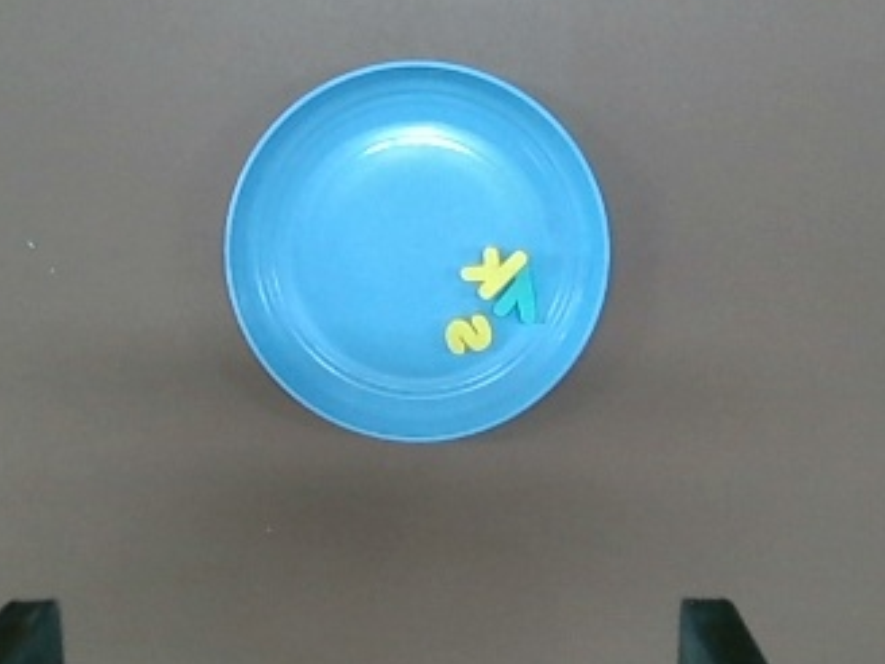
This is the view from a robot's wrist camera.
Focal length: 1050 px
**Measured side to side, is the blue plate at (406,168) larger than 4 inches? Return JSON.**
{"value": true}

